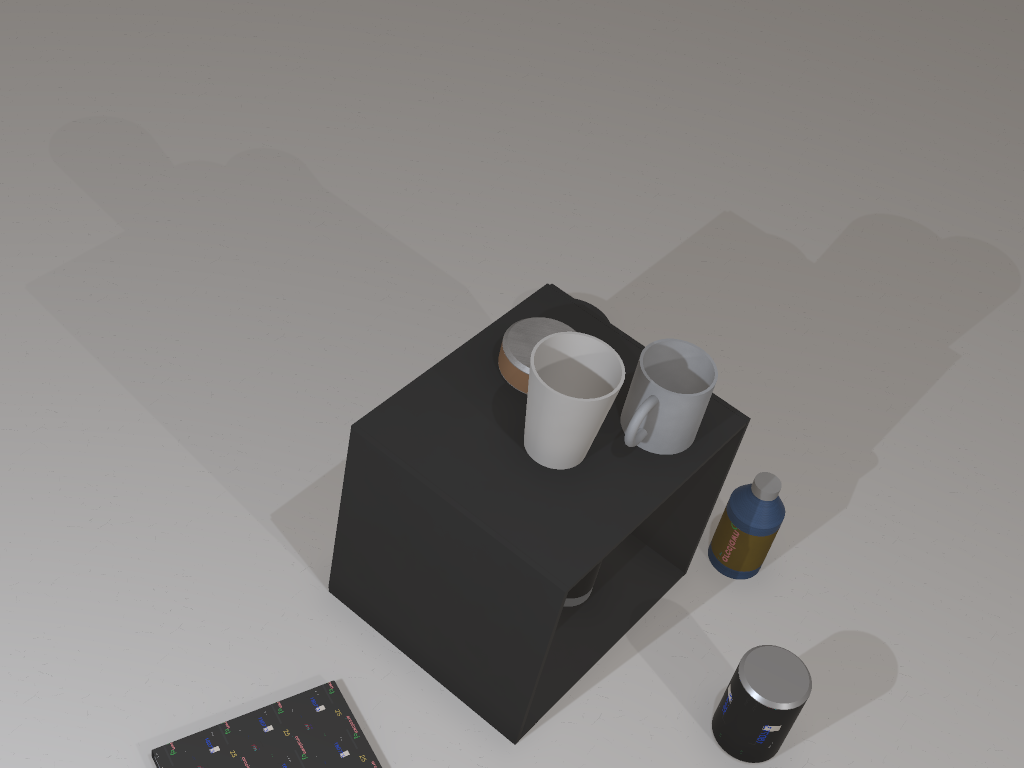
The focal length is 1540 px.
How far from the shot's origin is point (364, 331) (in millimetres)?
1893

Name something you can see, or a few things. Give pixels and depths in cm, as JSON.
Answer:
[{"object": "can", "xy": [761, 703], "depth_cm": 148.5}, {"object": "mug", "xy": [664, 410], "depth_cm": 143.7}]

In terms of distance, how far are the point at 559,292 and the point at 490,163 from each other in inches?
23.50

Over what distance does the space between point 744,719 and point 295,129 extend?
1.071 m

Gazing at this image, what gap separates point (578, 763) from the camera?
60.12 inches

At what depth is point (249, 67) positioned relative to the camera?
2225mm

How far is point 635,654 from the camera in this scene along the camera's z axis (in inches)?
64.15

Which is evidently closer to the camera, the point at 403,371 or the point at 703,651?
the point at 703,651

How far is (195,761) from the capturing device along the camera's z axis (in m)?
1.444

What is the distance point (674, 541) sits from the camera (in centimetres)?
169.3

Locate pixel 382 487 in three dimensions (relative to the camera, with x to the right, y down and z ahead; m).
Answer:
(-0.122, 0.098, 1.451)

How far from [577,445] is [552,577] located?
0.432 feet

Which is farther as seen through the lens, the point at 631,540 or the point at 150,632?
the point at 631,540

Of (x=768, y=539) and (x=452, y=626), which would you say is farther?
(x=768, y=539)

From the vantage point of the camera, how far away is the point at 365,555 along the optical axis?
1533mm

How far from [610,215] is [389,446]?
80.1 centimetres

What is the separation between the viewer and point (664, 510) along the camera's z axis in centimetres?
167.8

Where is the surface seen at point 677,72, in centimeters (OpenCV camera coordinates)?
(25.9, -48.7, 240.4)
